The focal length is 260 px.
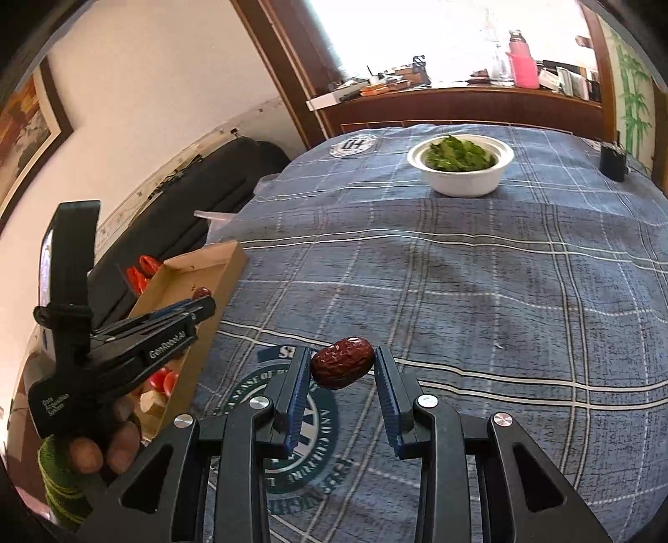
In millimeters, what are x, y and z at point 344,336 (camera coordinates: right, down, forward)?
(3, 44, 225)

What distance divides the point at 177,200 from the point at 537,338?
135.9 centimetres

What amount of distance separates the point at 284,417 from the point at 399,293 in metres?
0.18

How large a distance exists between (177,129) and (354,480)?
63.93 inches

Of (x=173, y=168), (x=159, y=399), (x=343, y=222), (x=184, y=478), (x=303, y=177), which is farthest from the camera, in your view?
(x=173, y=168)

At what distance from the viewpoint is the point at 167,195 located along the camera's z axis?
1.01m

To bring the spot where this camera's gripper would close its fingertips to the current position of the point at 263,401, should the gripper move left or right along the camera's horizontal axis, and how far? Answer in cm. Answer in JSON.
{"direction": "left", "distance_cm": 2.7}

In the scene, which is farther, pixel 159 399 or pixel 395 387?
pixel 159 399

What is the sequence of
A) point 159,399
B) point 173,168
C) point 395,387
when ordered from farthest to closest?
point 173,168 → point 159,399 → point 395,387

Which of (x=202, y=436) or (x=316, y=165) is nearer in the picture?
(x=202, y=436)

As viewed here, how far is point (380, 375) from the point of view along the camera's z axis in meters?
0.10

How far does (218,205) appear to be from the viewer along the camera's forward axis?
111.1 cm

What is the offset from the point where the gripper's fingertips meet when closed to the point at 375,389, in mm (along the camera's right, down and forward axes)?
(25, 40, 53)

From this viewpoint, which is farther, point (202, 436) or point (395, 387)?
point (395, 387)

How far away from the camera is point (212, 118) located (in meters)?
1.12

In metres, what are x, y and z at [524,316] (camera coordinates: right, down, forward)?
(0.147, 0.024, 0.168)

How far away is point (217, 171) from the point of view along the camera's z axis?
1.09 metres

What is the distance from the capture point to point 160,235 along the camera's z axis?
0.98 meters

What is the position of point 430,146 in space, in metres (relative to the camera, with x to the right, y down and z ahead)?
(0.135, -0.211, 0.327)

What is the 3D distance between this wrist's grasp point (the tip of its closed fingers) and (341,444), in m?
0.08

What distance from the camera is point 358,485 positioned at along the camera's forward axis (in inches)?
5.29

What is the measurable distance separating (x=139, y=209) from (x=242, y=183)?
1.979 ft

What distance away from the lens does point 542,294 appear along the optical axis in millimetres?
172

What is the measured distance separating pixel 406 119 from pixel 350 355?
921 millimetres

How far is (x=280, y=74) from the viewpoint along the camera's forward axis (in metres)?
1.03

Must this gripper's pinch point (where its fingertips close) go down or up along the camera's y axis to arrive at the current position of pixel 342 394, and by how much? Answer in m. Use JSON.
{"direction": "down", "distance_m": 0.047}

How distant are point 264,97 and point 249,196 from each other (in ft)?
2.48
